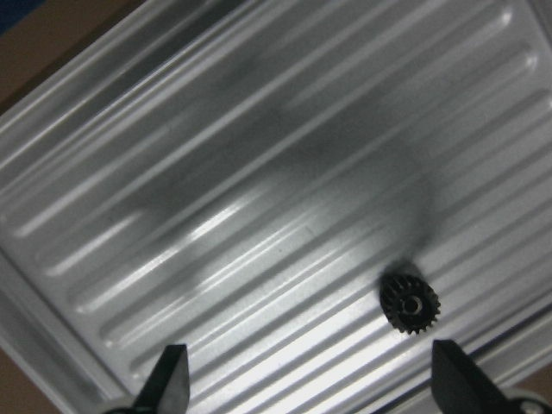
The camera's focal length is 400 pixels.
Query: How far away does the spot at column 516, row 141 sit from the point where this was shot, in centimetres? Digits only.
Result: 15.3
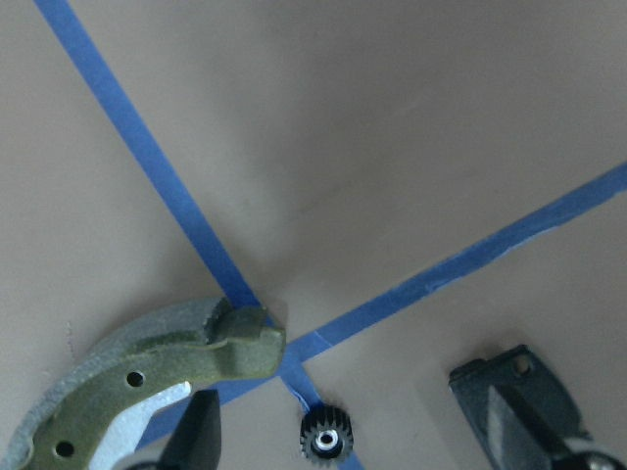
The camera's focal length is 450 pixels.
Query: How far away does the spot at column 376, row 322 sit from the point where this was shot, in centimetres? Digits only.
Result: 18.4
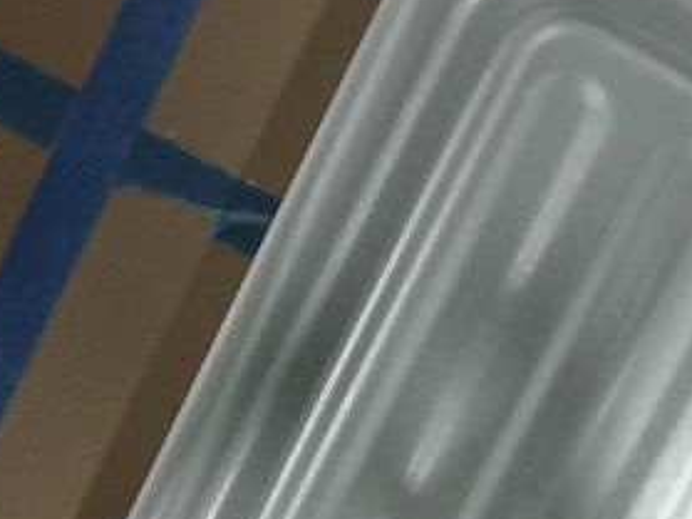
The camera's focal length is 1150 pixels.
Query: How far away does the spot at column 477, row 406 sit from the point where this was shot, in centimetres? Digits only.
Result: 17.2
